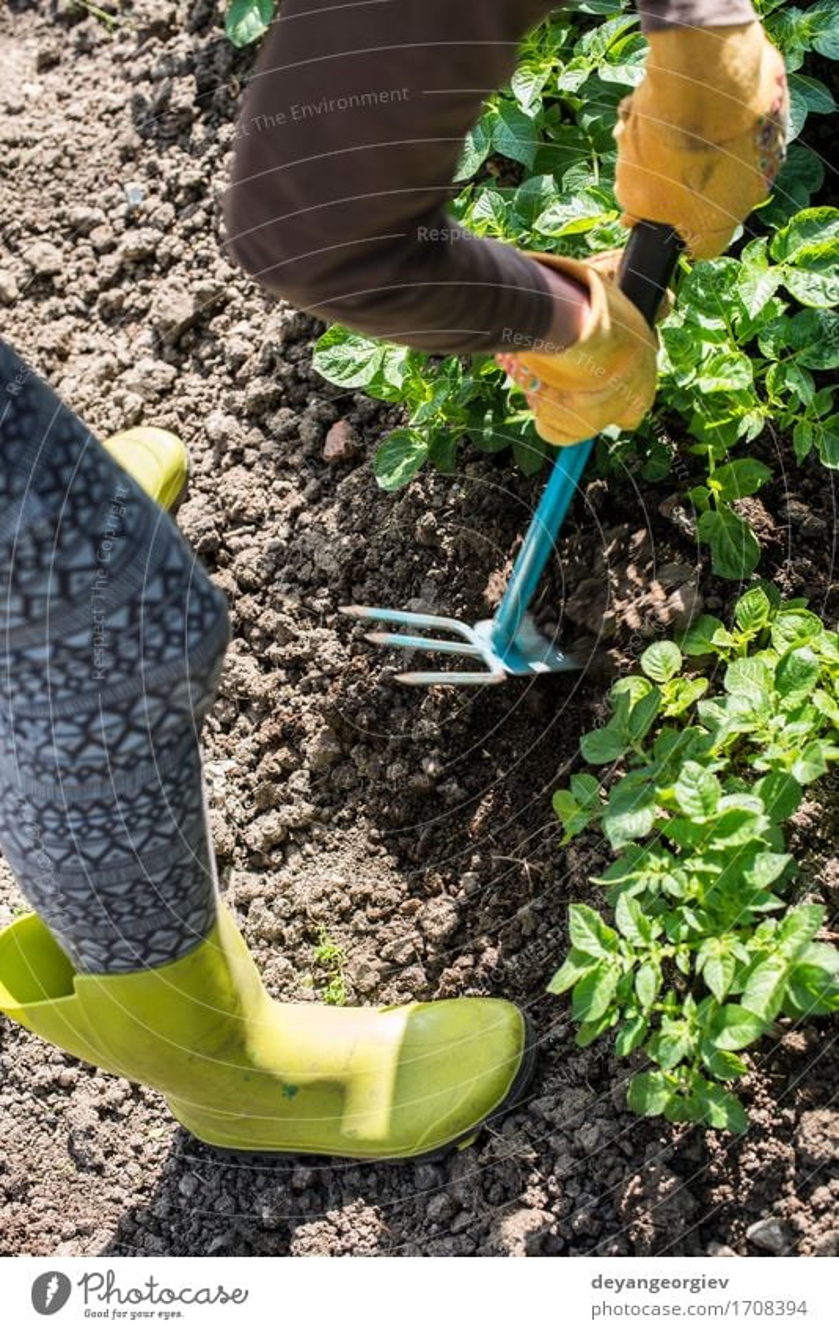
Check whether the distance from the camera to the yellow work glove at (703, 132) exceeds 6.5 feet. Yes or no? No.
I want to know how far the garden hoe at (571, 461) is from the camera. 5.4 feet.
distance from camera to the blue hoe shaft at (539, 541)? 5.5 feet.
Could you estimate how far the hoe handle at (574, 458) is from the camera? 5.4 feet.
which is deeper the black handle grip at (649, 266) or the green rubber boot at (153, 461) The green rubber boot.
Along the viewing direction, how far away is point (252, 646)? 6.1 feet.
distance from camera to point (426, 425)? 5.7 feet.
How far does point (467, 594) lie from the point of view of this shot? 5.9 feet.
